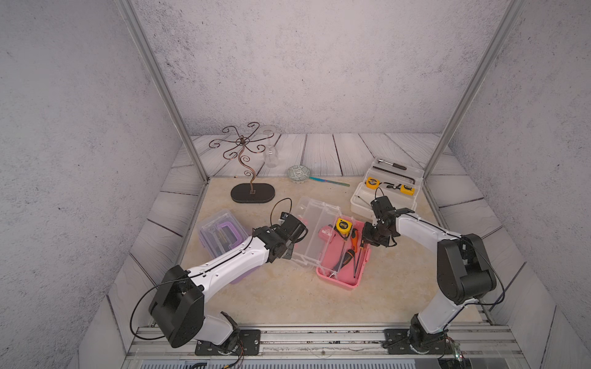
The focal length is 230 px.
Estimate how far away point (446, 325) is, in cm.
59.5
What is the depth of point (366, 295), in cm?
84.6
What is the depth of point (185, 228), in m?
1.079
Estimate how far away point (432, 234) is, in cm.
55.2
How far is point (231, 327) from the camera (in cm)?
63.3
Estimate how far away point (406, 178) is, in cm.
106.8
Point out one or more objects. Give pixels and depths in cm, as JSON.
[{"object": "long black hex key", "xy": [413, 180], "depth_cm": 106.2}, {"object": "clear glass bottle", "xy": [271, 156], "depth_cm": 107.0}, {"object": "yellow tape measure", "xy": [411, 192], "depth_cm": 103.9}, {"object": "black silver ratchet tool", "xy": [379, 160], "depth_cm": 113.8}, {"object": "yellow tape measure", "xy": [373, 183], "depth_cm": 107.9}, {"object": "aluminium base rail", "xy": [495, 346], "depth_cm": 73.4}]
